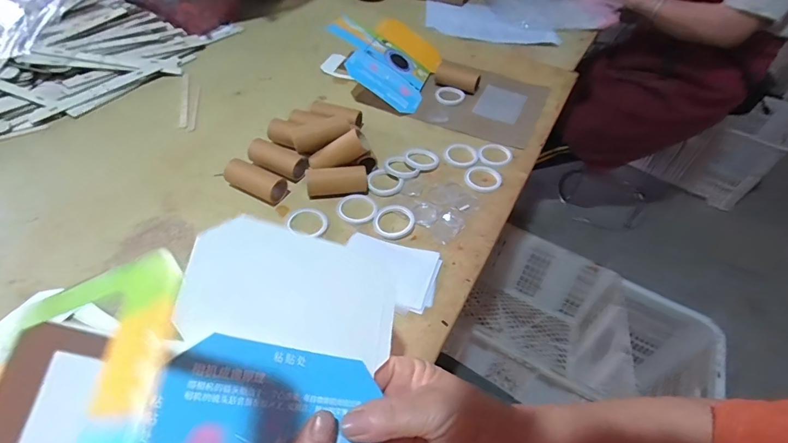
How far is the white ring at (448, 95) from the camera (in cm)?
67.5
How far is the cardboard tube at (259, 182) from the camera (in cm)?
49.7
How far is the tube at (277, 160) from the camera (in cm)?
52.3
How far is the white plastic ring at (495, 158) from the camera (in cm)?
57.1
